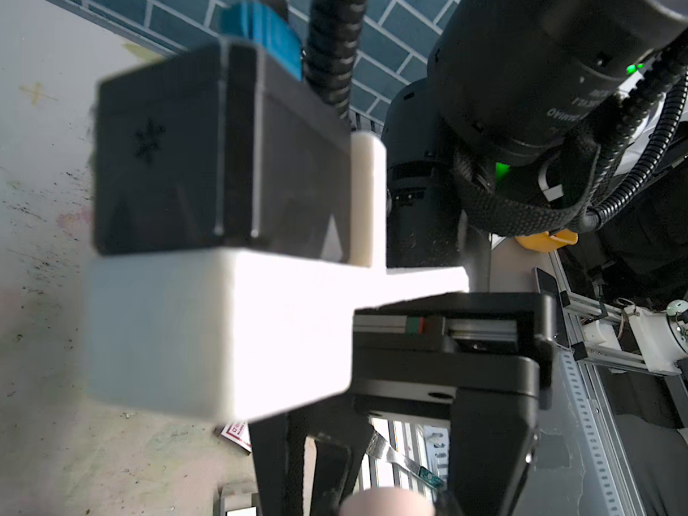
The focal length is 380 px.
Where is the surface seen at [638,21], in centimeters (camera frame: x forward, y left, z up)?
(8.5, -6.8, 5.1)

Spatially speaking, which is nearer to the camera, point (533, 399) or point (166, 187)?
point (166, 187)

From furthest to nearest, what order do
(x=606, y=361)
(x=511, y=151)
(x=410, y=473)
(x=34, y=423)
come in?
(x=606, y=361)
(x=410, y=473)
(x=34, y=423)
(x=511, y=151)

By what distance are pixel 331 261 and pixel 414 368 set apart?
5.6cm

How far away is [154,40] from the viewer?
54.3 centimetres

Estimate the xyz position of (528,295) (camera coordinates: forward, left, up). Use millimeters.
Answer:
(100, -51, -10)

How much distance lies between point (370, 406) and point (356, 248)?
0.075m

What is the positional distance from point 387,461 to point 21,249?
0.359 m

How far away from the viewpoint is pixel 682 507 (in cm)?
71.1

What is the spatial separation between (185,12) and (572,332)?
30.45 inches

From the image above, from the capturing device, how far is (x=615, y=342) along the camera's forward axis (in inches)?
29.49

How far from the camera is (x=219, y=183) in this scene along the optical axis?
4.5 centimetres

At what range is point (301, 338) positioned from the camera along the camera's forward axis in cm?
5.2

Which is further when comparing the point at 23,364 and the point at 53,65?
the point at 53,65

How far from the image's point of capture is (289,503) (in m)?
0.112

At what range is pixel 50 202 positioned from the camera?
0.349 meters

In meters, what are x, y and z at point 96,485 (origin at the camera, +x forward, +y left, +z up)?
(0.273, 0.169, -0.148)

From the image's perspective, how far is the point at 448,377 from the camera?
0.325ft

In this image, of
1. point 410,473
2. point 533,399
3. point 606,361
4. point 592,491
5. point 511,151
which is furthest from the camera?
point 606,361

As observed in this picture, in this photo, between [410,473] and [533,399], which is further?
[410,473]

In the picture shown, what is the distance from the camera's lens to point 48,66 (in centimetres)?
40.7

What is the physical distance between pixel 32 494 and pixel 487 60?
1.126 ft

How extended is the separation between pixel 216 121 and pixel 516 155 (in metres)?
0.109
